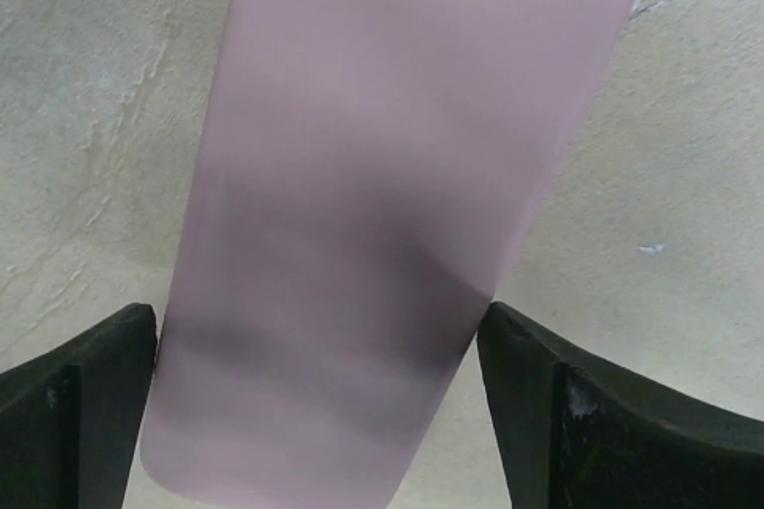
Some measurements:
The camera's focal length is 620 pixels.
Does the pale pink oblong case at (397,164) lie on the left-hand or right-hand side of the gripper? For the pale pink oblong case at (397,164), it's right.
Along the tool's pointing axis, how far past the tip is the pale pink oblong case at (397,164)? 0.3 inches in the pointing direction.
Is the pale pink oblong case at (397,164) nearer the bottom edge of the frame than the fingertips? No.
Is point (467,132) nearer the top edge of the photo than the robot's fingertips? Yes.
